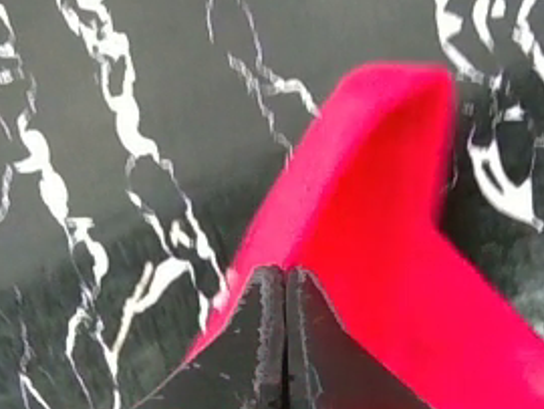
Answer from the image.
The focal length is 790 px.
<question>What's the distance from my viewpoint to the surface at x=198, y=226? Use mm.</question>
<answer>246mm</answer>
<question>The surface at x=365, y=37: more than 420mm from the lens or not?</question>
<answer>no</answer>
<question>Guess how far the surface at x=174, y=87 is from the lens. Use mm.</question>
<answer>248mm</answer>
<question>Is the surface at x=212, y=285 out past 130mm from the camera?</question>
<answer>yes</answer>
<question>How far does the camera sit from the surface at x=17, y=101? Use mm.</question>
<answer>262mm</answer>
